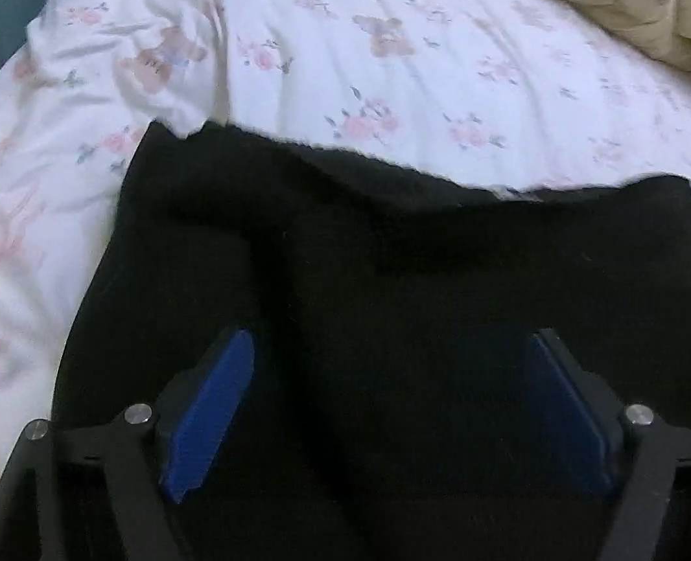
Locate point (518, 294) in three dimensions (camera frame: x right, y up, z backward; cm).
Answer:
(9.1, -0.9, -19.7)

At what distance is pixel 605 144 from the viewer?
32.3 cm

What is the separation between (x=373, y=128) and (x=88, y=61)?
0.731 feet

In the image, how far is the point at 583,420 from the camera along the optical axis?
0.070 m

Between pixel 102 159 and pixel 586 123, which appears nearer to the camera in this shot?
pixel 102 159

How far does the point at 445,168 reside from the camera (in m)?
0.268

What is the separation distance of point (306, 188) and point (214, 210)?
0.046 metres

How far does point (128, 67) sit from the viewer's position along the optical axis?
0.230m

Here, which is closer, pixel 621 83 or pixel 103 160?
pixel 103 160

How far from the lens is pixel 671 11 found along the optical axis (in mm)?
364

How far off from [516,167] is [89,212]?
30.4 cm

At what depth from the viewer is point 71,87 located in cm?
20.5

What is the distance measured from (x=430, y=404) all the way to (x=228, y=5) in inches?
13.24

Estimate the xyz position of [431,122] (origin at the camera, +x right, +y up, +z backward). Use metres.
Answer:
(0.065, 0.120, -0.281)

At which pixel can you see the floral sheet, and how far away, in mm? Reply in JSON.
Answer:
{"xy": [281, 23], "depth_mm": 282}

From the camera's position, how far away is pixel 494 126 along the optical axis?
0.296 meters

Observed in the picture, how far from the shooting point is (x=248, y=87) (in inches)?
9.84

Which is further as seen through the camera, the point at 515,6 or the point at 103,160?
the point at 515,6
